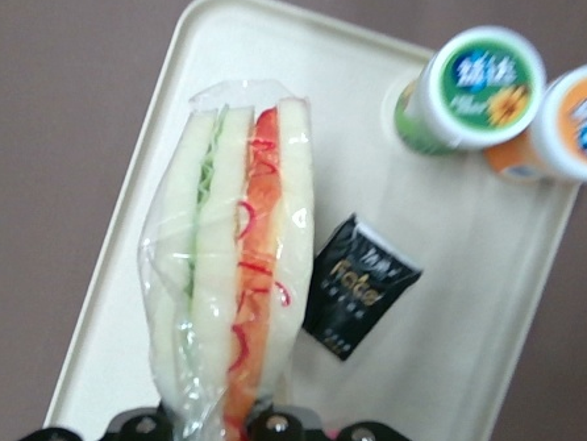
Q: Tell me the distance from the camera to the orange-lidded cup located at [581, 120]. Measure in millimetres. A rough figure will do.
A: 242
Q: Next: the surface at [303, 212] or the green-lidded cup located at [470, 87], which is closer to the camera?
A: surface at [303, 212]
Q: I'm checking: the black packet located at [361, 286] further than 400 millimetres from the camera? Answer yes or no.
A: No
Q: What's the camera depth reading for the surface at [507, 423], in millimetres? A rough figure will do.
A: 333
